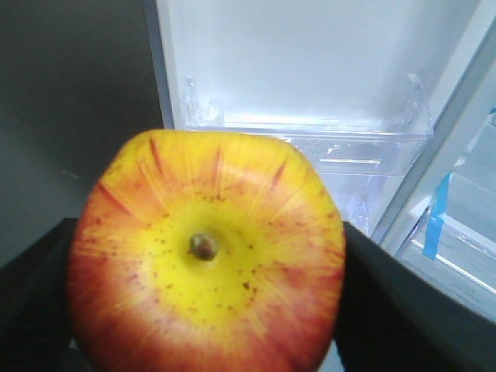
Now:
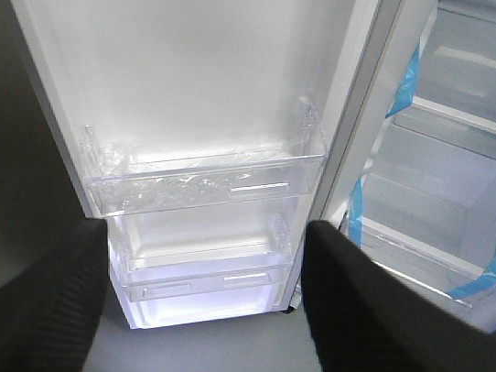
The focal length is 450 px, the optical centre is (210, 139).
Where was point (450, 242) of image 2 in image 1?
out of view
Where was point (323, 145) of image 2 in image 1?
[428, 124]
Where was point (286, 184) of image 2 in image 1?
[378, 162]
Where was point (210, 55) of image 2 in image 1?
[323, 18]
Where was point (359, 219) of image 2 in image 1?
[441, 216]
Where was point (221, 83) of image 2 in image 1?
[328, 50]
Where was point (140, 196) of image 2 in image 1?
hidden
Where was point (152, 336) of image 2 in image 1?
hidden
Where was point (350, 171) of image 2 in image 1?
[447, 161]
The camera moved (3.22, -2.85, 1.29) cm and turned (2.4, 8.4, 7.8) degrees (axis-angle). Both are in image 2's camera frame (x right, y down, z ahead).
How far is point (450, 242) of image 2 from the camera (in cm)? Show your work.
Match in image 1: out of view, so can't triangulate
Depth: about 112.7 cm
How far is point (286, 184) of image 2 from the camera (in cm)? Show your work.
Match in image 1: (378, 162)
Lens distortion: small
Without the rotation = (378, 162) rotated by (-2.4, -8.4, -7.8) degrees = (309, 162)
Parallax in x = 309 - 286 = 23 px
Pixels from centre = 309 - 210 = 99 px
Depth = (focal length * move right - pixels from centre * move ahead) / parallax = (450 * 3.22 - 99 * 1.29) / 23 = (1449 - 127.71) / 23 = 1321.29 / 23 = 57.4 cm
